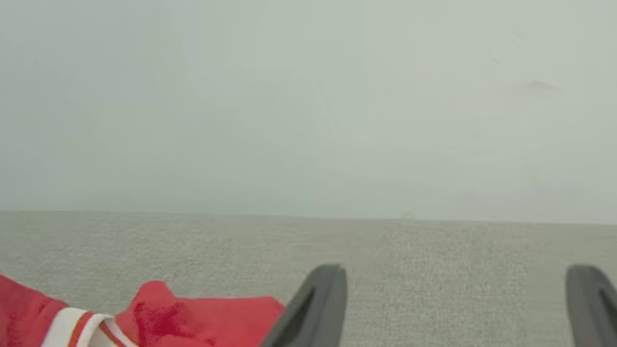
Question: How far is the white wall @ (410, 16) away from pixel (211, 335)? Round it. Don't use digits.
Answer: Forty-one centimetres.

Question: In this picture, how far from the camera is the white wall @ (410, 16)? Round it. Don't use digits.
Answer: Fifty-seven centimetres.

Question: Is pixel (319, 32) located more distant from the camera compared to pixel (211, 335)? Return a boolean.
Answer: True

Question: Say which is more distant from the camera: pixel (364, 176) or pixel (171, 223).
Answer: Pixel (364, 176).

Question: Pixel (391, 23) is less than 90 centimetres from camera, true? Return a boolean.
Answer: True

Question: Does pixel (55, 125) sit beyond the 100 centimetres mark from the camera? Return a boolean.
Answer: False

Question: Camera distance of pixel (76, 40)? Round it. Don't use digits.
Answer: Sixty-six centimetres.

